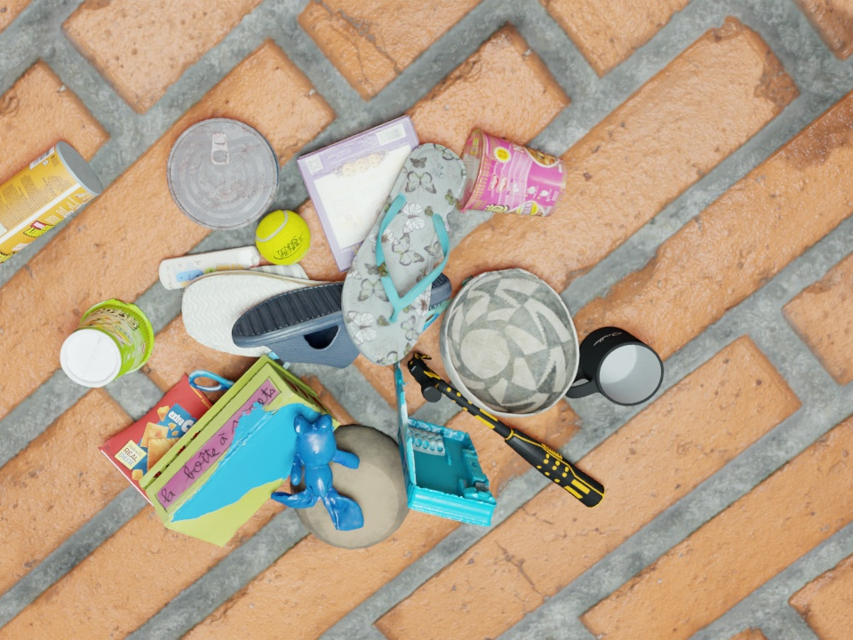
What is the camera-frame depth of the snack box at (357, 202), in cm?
97.7
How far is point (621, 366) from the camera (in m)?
0.957
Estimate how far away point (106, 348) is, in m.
0.938
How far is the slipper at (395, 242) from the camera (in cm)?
89.3
